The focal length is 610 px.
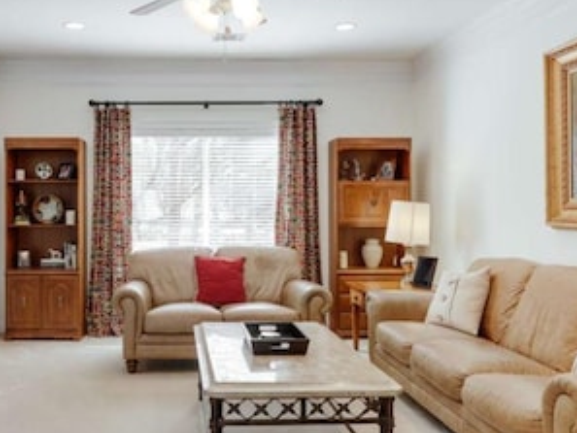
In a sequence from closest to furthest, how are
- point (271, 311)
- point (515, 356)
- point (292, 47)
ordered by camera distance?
1. point (515, 356)
2. point (271, 311)
3. point (292, 47)

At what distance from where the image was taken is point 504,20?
188 inches

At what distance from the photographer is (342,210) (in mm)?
6118

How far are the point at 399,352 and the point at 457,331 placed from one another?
0.40 meters

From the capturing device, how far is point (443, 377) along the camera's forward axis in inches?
133

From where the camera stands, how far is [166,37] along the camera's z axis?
520cm

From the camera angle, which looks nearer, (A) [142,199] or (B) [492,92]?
(B) [492,92]

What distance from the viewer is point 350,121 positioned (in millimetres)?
6416

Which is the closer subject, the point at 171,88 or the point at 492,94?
the point at 492,94

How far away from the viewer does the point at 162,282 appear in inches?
205

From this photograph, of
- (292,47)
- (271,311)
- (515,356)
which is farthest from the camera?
(292,47)

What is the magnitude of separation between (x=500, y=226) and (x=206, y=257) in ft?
7.71

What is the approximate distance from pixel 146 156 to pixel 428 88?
9.25ft

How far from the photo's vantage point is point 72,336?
18.2ft

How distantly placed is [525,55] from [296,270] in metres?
2.42

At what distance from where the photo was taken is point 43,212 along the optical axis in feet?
18.9

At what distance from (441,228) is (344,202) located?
35.9 inches

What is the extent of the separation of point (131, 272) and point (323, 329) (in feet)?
6.64

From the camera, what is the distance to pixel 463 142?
5.49 meters

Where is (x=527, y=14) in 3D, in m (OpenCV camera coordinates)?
(1.60, -1.39, 4.50)

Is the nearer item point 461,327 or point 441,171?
point 461,327

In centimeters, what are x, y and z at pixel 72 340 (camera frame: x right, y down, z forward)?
(-204, 118, 554)

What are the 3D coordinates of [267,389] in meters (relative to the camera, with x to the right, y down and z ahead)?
(-0.10, 0.74, 2.65)
